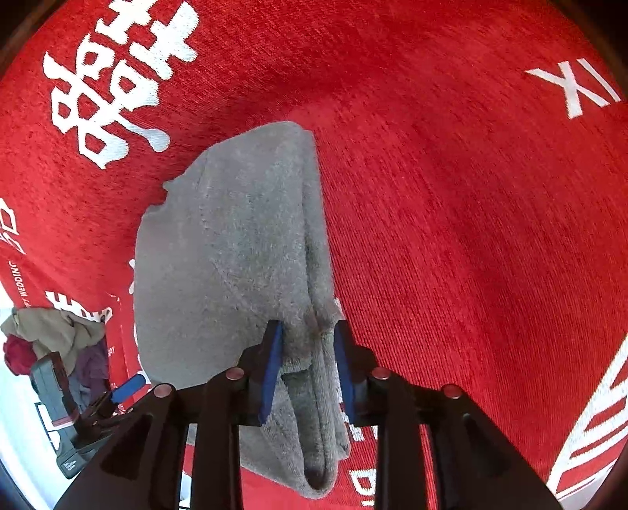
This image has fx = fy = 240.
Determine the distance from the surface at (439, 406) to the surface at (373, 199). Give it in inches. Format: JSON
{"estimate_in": 5.0}

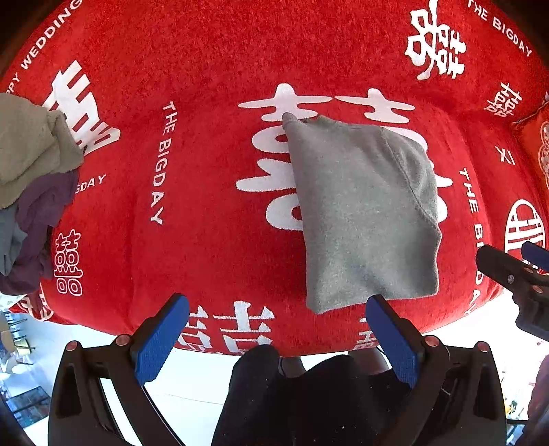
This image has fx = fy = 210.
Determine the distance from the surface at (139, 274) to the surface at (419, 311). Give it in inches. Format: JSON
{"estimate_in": 20.3}

